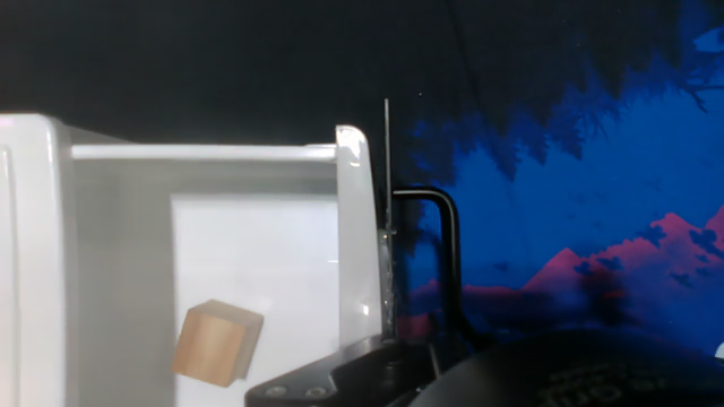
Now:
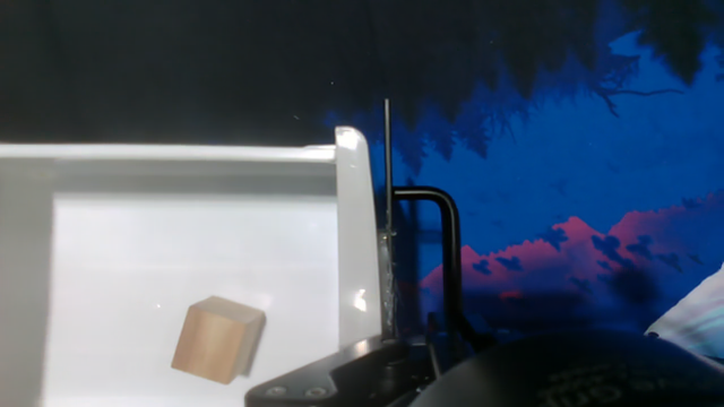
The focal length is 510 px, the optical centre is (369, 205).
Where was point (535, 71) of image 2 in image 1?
[623, 71]
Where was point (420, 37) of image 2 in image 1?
[506, 42]
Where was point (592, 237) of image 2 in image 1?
[689, 233]
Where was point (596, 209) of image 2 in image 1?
[692, 205]
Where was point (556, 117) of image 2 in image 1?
[646, 115]
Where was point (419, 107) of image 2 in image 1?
[509, 112]
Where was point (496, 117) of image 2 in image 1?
[587, 118]
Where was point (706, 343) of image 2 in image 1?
out of view
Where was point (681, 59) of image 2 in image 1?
out of view
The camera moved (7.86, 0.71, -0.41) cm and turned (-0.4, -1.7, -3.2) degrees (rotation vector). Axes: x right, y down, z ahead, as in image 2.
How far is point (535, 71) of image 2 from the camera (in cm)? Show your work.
In image 1: (623, 71)
Lens distortion: small
With the camera's turn undone = (623, 71) rotated by (0.4, 1.7, 3.2) degrees = (650, 80)
Shift in x = 650 - 535 = 115 px
Pixels from centre = 650 - 369 = 281 px
Depth = (focal length × move right - pixels from centre × move ahead) / shift = (510 × 7.86 - 281 × (-0.41)) / 115 = (4008.6 - (-115.21)) / 115 = 4123.81 / 115 = 35.9 cm
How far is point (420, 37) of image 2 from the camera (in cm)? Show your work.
In image 1: (506, 42)
Lens distortion: small
With the camera's turn undone = (506, 42) rotated by (0.4, 1.7, 3.2) degrees = (532, 45)
Shift in x = 532 - 420 = 112 px
Pixels from centre = 532 - 369 = 163 px
Depth = (focal length × move right - pixels from centre × move ahead) / shift = (510 × 7.86 - 163 × (-0.41)) / 112 = (4008.6 - (-66.83)) / 112 = 4075.43 / 112 = 36.4 cm
